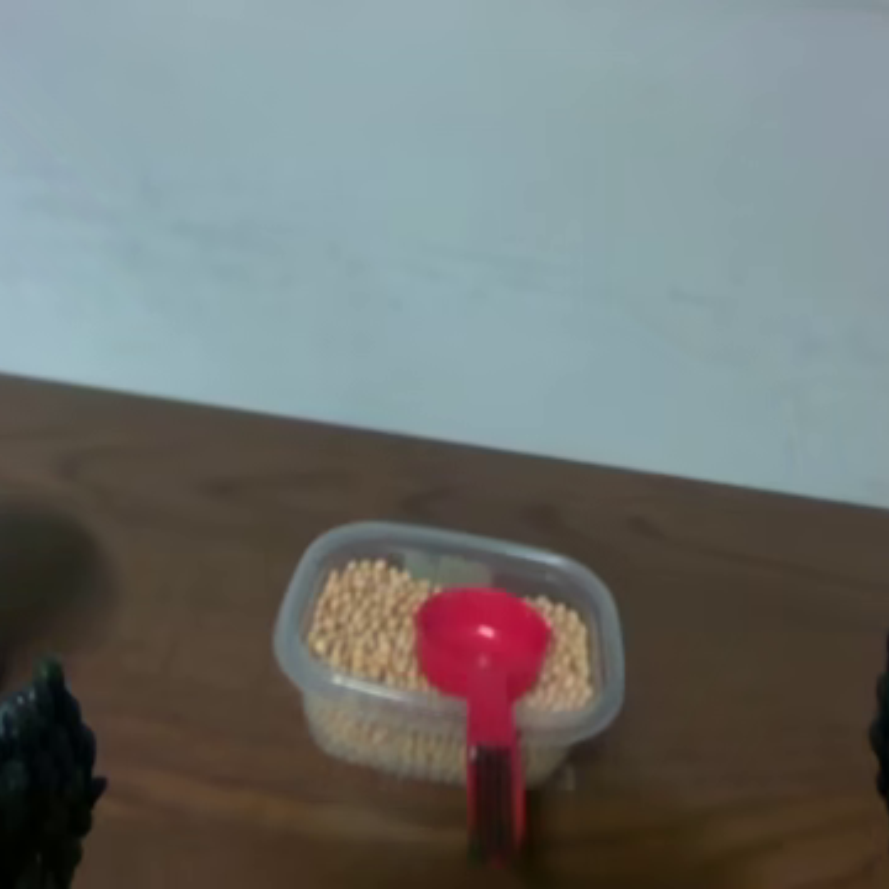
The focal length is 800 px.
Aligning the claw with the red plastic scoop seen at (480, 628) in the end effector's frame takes 1 centimeter right and 17 centimeters down.
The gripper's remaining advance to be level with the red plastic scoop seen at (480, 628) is 25 centimeters.
